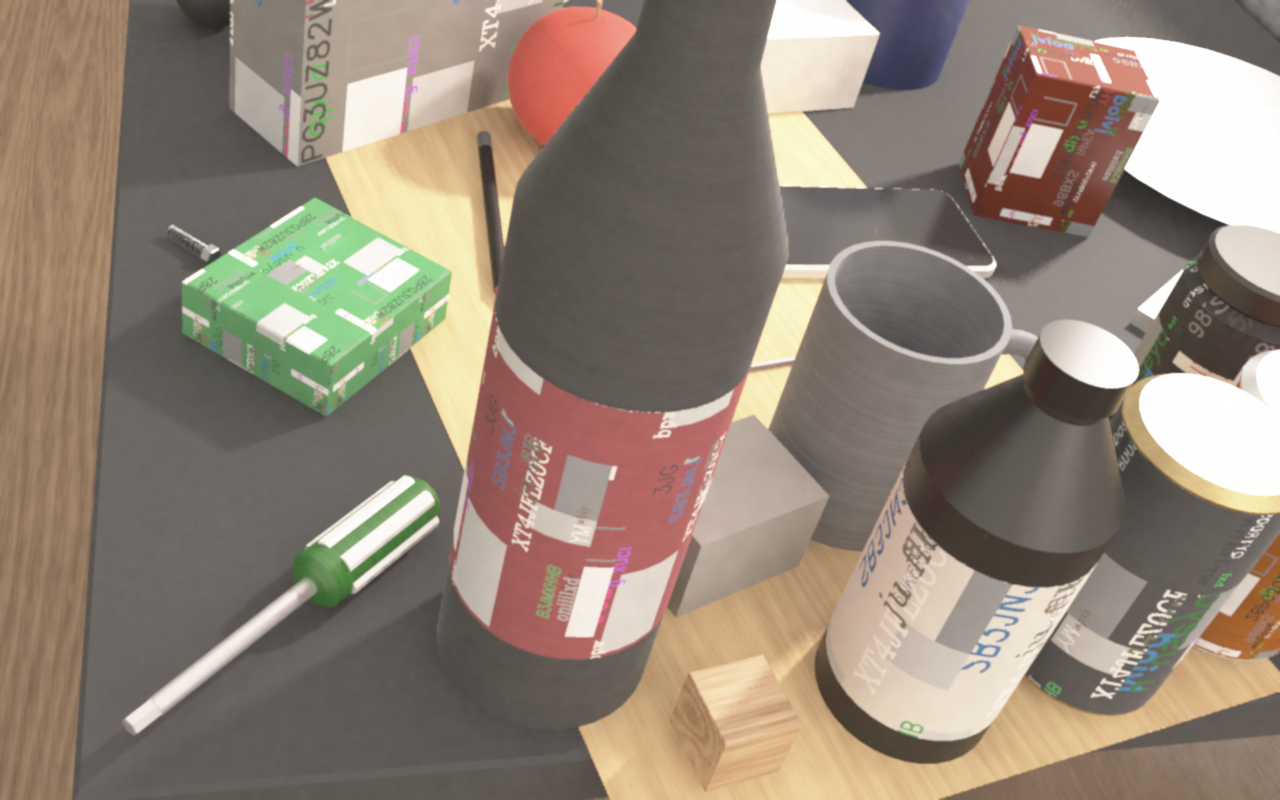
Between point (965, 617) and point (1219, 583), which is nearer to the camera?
point (965, 617)

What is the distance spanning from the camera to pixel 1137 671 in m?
0.500

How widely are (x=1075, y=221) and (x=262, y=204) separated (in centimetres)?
44.0

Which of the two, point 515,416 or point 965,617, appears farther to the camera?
point 965,617

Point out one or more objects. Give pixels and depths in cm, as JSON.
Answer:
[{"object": "can", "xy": [1167, 540], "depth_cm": 45.8}, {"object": "box", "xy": [316, 304], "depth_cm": 55.8}]

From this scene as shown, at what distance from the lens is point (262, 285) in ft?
1.836

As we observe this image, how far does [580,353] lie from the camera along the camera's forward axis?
1.178ft

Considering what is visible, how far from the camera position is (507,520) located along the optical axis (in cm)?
40.9

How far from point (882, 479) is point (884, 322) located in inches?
2.86

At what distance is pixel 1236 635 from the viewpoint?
54.4 cm

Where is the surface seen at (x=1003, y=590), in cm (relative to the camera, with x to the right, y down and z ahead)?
(11.2, 5.9, 42.6)

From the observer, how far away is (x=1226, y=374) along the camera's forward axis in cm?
59.9

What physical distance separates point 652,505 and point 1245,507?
0.196 m

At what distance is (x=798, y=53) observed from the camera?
0.786 metres

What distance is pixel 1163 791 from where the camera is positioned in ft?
3.934

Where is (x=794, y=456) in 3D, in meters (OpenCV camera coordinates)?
(0.061, 0.022, 0.546)

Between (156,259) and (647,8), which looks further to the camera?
(156,259)

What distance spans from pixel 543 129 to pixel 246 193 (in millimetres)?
150
